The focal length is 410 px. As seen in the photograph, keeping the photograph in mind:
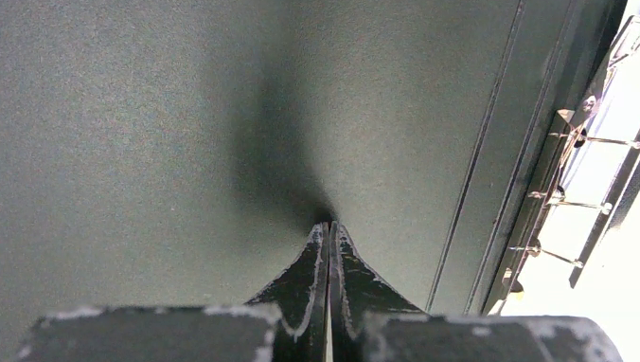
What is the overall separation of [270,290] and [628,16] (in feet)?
0.506

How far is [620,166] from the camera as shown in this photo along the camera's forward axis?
15.6 cm

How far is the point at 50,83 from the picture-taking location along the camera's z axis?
11.9cm

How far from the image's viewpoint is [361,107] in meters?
0.137

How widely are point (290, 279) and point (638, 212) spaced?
17.0 centimetres

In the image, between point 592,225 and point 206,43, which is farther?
point 592,225

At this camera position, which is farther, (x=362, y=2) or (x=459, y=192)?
(x=459, y=192)

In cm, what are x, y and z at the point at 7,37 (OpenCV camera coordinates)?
(-8.4, -3.9, 11.3)

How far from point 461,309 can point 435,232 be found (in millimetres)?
45

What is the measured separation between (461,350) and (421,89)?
11.9 cm

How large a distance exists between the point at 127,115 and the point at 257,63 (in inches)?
1.67

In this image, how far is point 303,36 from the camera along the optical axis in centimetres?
12.6

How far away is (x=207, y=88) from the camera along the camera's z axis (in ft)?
0.416

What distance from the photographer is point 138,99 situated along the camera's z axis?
125mm

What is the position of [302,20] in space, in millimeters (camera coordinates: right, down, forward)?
(-5, -48, 124)

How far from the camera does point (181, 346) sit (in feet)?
0.105

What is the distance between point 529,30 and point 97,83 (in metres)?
0.139

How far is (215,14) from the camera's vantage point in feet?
0.391

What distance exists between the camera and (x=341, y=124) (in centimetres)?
13.8

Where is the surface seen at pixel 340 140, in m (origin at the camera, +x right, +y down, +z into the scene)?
(0.007, -0.014, 0.141)
